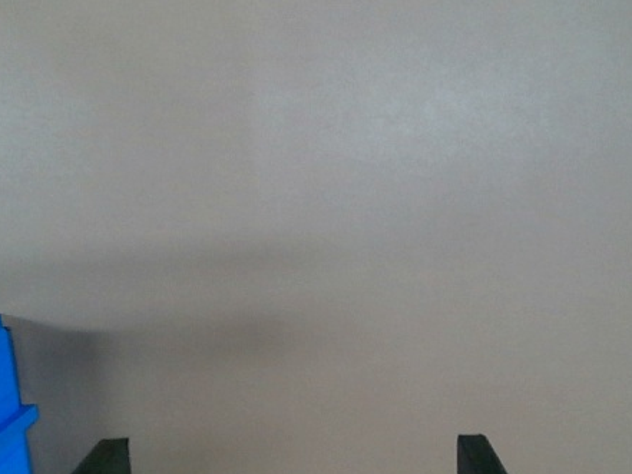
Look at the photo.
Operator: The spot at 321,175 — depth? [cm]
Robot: Close to 63.0 cm.
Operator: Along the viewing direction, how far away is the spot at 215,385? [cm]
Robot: Approximately 66.4 cm.
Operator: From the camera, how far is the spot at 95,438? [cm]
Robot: I'd estimate 67.8 cm.
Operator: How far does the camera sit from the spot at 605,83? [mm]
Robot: The depth is 605 mm.
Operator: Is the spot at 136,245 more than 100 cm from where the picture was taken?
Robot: No.
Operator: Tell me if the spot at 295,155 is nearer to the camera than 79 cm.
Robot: Yes.
